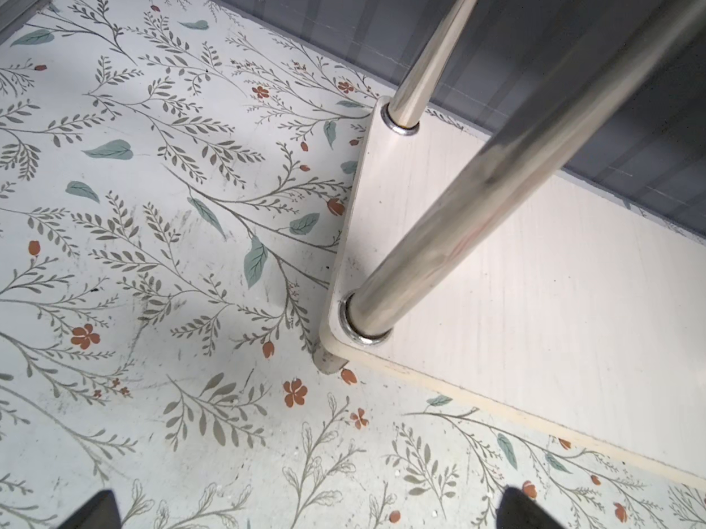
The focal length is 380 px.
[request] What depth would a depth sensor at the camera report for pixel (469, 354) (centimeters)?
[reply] Around 22.0 centimetres.
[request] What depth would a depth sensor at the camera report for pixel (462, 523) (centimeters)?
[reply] Around 23.8 centimetres.
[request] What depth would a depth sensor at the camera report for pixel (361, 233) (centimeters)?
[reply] Around 23.1 centimetres.
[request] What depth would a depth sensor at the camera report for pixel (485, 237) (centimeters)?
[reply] Around 13.4 centimetres.
